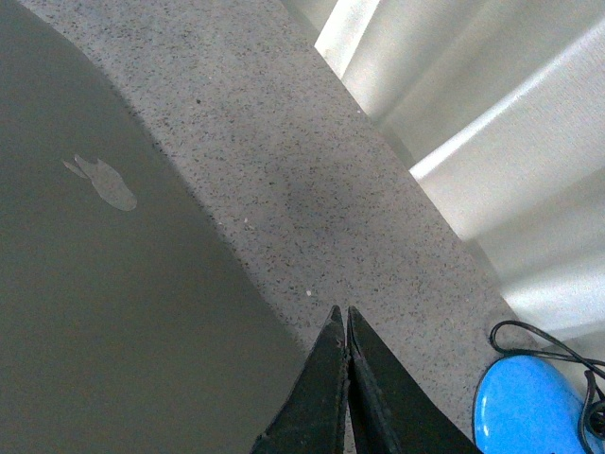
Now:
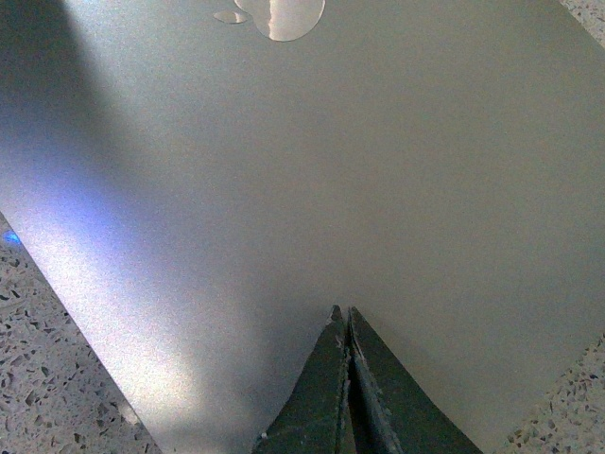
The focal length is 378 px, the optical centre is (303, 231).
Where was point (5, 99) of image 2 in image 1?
out of view
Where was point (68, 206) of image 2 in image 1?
out of view
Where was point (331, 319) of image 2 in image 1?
on the gripper
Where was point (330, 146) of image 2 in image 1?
[50, 390]
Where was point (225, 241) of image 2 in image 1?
out of view
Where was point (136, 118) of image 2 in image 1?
out of view
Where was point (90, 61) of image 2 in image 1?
out of view
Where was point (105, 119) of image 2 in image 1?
out of view
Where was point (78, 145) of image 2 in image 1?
out of view
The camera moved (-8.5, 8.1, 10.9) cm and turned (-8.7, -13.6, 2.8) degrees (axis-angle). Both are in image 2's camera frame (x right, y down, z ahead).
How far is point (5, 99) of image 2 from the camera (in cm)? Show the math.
Match in image 1: out of view, so can't triangulate
Depth ≈ 10.7 cm
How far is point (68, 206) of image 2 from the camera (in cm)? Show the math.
Match in image 1: out of view, so can't triangulate
Depth ≈ 10.1 cm
